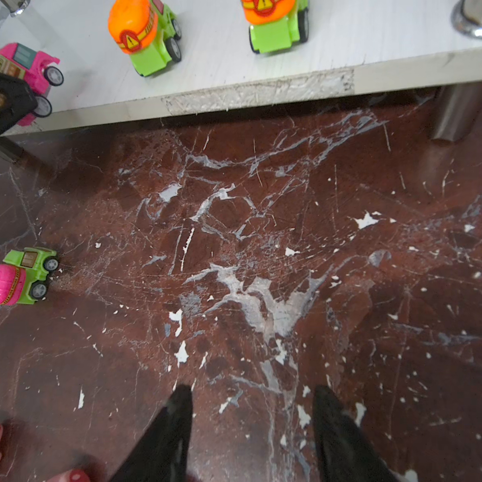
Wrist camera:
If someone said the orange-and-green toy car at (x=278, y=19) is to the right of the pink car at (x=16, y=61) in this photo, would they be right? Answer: yes
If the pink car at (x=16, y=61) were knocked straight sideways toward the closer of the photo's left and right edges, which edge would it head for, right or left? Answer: left
